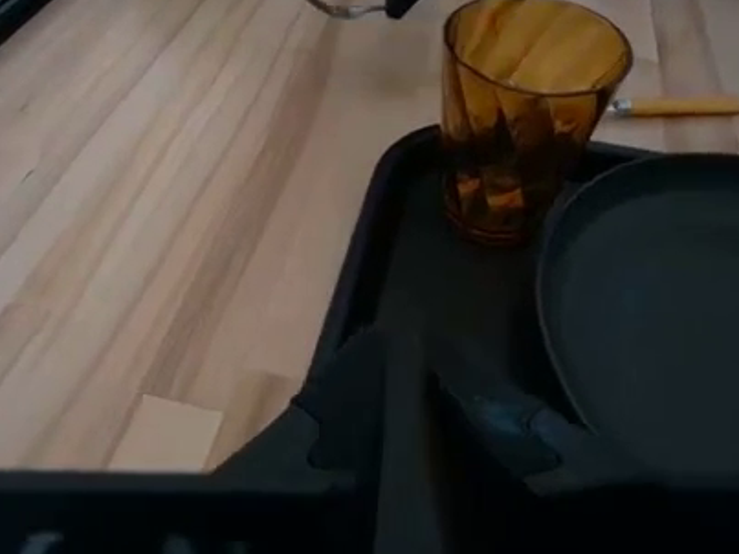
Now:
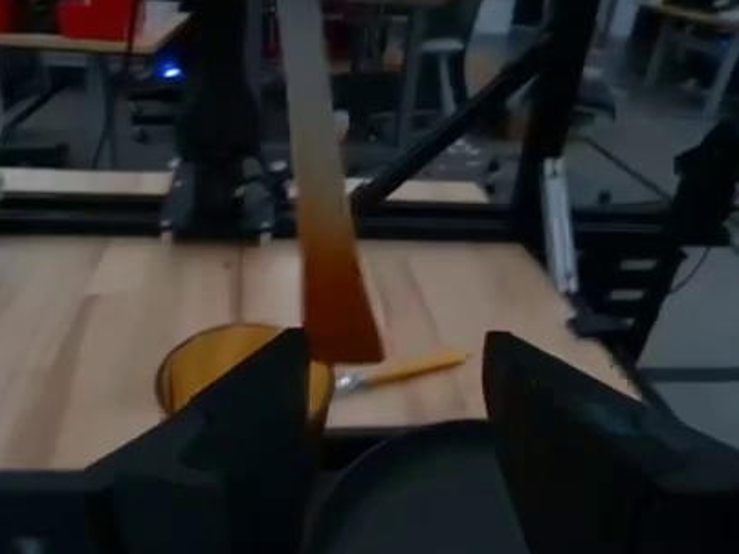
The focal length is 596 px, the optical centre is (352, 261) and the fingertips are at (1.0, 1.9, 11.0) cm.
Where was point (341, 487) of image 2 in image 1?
[577, 202]
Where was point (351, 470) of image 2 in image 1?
[591, 185]
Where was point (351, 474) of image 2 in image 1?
[589, 190]
